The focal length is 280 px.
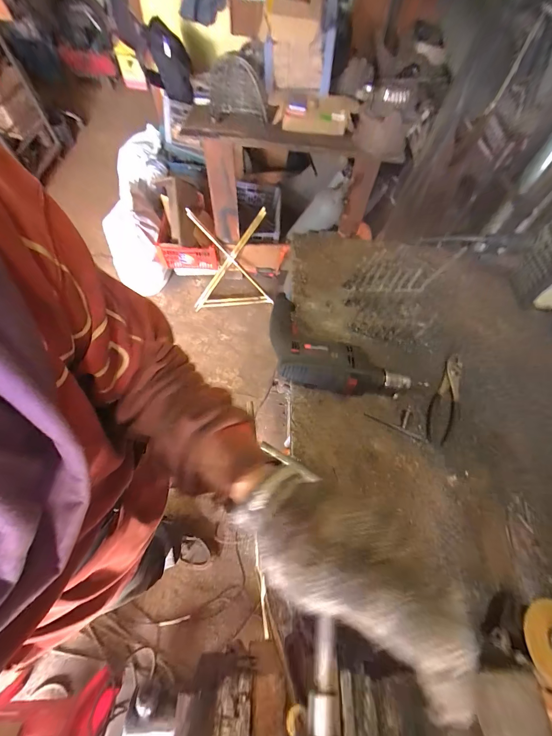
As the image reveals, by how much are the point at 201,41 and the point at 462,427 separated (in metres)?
1.768

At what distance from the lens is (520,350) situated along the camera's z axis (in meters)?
0.596

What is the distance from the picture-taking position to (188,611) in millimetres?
1023

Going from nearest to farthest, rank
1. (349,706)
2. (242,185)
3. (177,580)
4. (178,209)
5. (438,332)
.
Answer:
(349,706)
(438,332)
(177,580)
(178,209)
(242,185)

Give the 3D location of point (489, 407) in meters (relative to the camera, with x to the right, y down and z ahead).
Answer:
(0.414, 0.077, 0.536)

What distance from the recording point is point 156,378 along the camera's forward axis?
0.281m

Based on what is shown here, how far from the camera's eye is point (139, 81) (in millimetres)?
1837

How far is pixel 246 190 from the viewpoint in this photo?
157.2cm

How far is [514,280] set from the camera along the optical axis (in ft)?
2.055

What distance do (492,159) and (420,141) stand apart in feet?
0.821

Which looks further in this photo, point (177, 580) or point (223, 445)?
point (177, 580)

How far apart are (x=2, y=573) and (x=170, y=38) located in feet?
5.548

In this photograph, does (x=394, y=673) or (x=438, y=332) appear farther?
(x=438, y=332)

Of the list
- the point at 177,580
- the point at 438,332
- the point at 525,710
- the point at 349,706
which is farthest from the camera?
the point at 177,580

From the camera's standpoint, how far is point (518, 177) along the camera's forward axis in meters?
0.995

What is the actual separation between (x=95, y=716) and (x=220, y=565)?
0.472m

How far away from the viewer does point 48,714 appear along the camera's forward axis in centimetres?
77.1

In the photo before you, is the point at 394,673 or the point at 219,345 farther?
the point at 219,345

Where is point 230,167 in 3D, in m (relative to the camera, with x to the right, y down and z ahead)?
(-0.187, -0.822, 1.133)

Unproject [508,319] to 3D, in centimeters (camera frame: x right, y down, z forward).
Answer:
(52.1, -10.8, 61.8)

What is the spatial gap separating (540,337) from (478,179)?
0.790 m

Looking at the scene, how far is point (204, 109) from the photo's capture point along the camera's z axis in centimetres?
115.9

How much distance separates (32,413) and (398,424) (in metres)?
0.506
